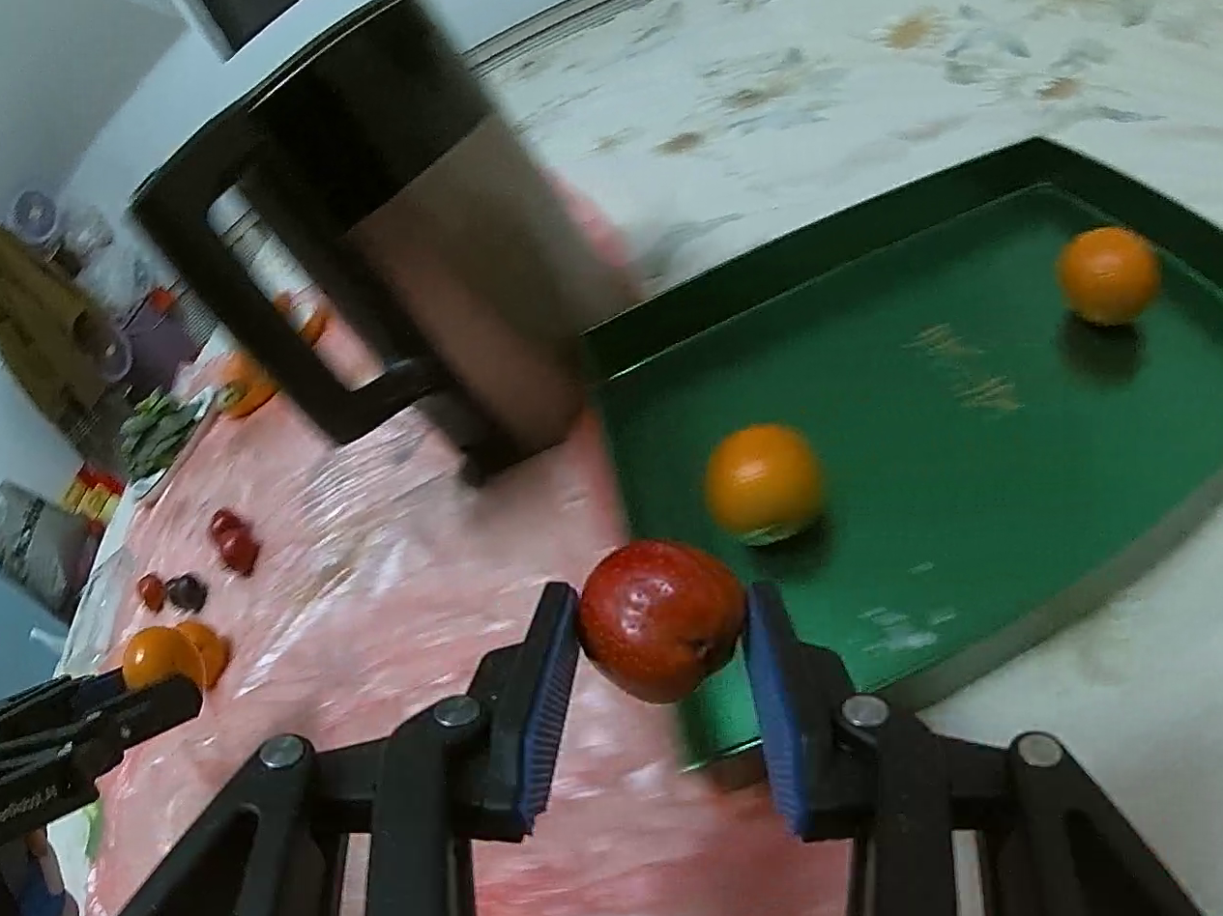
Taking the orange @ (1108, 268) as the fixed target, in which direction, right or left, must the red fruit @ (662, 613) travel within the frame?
right

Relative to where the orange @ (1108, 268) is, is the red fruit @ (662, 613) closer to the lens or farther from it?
closer

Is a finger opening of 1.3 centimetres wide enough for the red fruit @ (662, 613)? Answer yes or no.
no

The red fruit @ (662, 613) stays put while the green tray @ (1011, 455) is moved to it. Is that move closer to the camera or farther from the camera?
closer

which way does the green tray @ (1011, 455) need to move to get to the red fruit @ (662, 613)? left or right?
left

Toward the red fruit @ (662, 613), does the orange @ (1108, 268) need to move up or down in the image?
down

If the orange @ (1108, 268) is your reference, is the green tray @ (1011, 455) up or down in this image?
down

